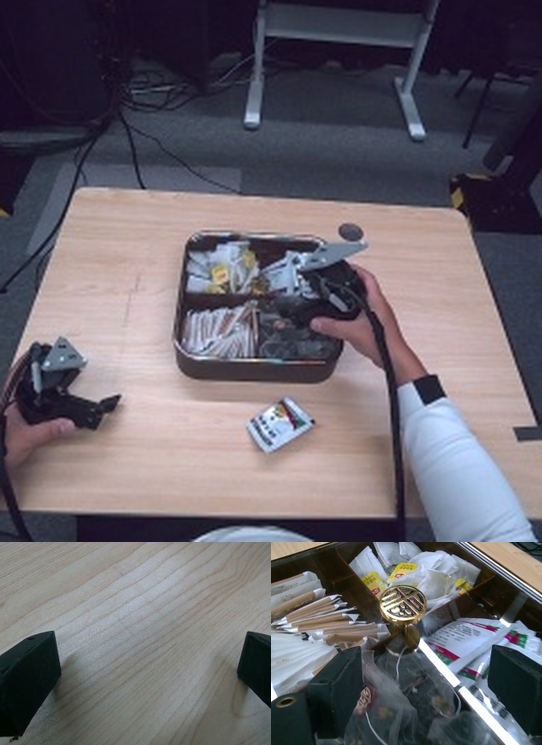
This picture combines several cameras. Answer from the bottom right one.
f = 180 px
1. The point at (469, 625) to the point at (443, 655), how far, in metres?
Somewhere around 0.05 metres.
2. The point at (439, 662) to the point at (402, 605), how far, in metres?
Somewhere around 0.05 metres.
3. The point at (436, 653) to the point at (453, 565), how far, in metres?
Somewhere around 0.11 metres.
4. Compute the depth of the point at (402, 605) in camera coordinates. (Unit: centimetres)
Estimated at 12 centimetres.
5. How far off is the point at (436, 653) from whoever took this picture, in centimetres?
Depth: 16 centimetres.
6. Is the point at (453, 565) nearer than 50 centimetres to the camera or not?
yes
